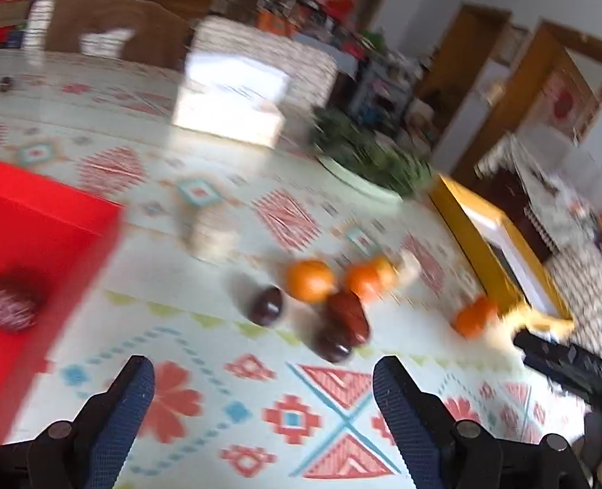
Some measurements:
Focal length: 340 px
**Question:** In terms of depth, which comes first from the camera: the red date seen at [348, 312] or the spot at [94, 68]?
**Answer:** The red date seen at [348, 312]

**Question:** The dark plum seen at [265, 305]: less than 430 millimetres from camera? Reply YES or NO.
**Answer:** YES

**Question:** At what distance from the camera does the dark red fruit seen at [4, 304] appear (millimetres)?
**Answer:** Roughly 128 millimetres

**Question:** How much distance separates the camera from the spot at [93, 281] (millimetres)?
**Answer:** Roughly 193 millimetres

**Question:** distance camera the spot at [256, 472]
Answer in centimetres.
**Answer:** Roughly 15.5 centimetres

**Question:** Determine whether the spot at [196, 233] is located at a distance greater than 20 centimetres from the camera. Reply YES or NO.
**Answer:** YES

